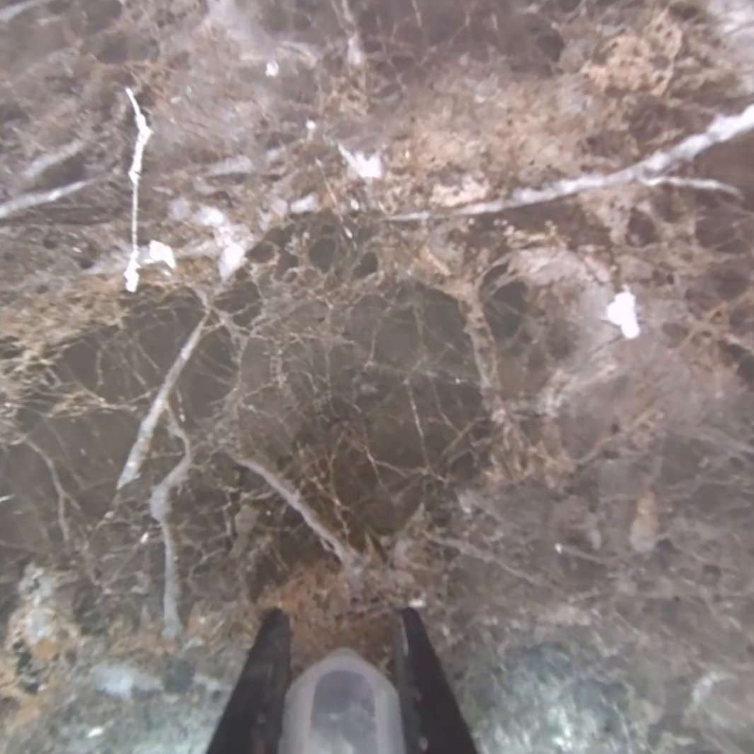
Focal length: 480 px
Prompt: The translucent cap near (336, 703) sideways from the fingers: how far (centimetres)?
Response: It comes to 0.1 cm right.

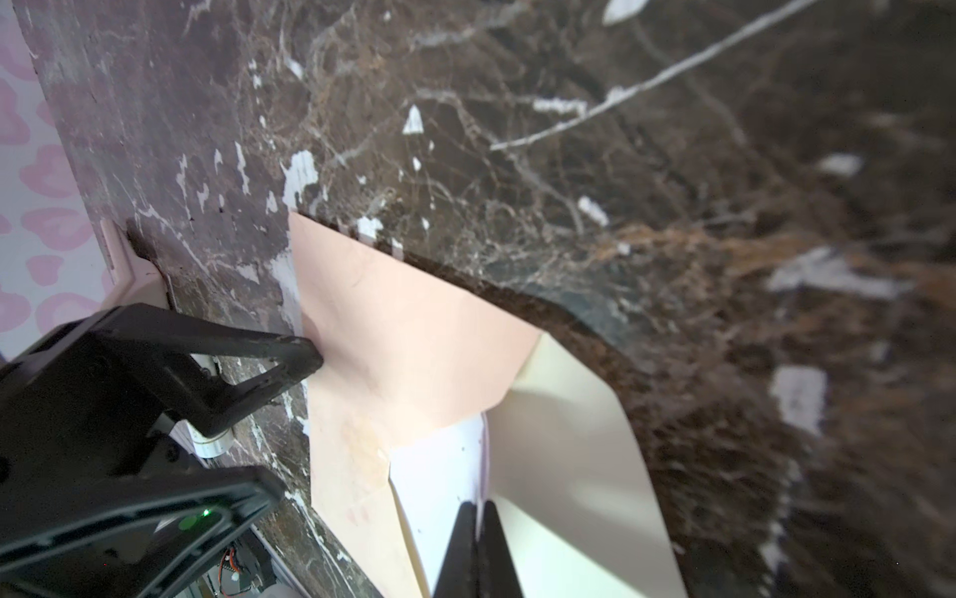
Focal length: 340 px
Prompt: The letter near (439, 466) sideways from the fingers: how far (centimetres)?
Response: It comes to 1.1 cm left.

